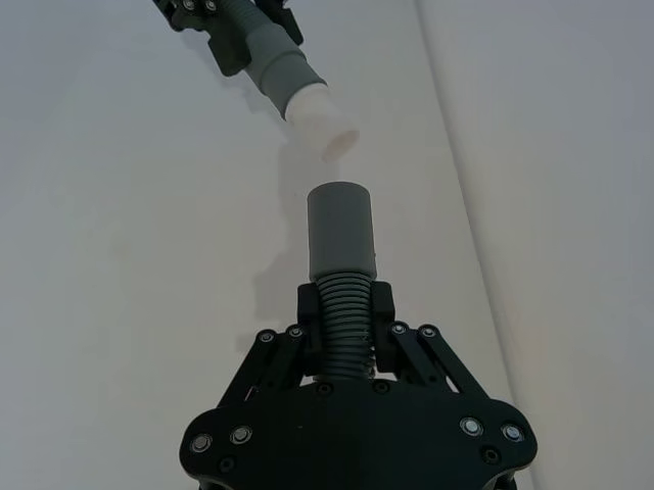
Point [47, 323] and point [624, 330] differ in depth, and the closer of them is point [47, 323].
The estimated depth of point [73, 240] from the camera is 23.5 centimeters.
The distance from the camera to point [285, 407] is 11.1 centimeters.
Looking at point [488, 422] and point [216, 214], the one further back is point [216, 214].
A string stretched from point [624, 330] to point [134, 235] would measure 35.3 centimeters.
In camera coordinates, point [134, 235] has a depth of 24.7 centimeters.
